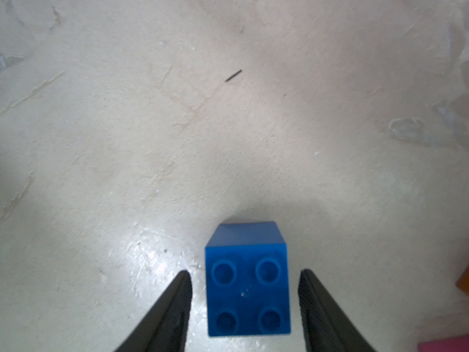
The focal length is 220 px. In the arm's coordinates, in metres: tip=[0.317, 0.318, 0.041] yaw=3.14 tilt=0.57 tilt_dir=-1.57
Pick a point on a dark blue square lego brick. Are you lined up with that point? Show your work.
Dark blue square lego brick: pixel (247, 281)
Spot straight below the gripper: (246, 286)
Gap right in the image ≈ 0.001 m
Gap up in the image ≈ 0.007 m
Image right, in the arm's axes = (cos(yaw), sin(yaw)) = (cos(3.14), sin(3.14)) = (-1.000, 0.002)
Image up, in the arm's axes = (-sin(yaw), cos(yaw)) = (-0.002, -1.000)
Move = gap right · image right + gap up · image up = 0.001 · (-1.000, 0.002) + 0.007 · (-0.002, -1.000) = (-0.001, -0.007) m
Goal = tip + move = (0.317, 0.318) + (-0.001, -0.007) = (0.316, 0.311) m
Distance to move = √((-0.001)² + (-0.007)²) = 0.007 m
Lined up (within 0.02 m)? 0.007 < 0.02, so yes
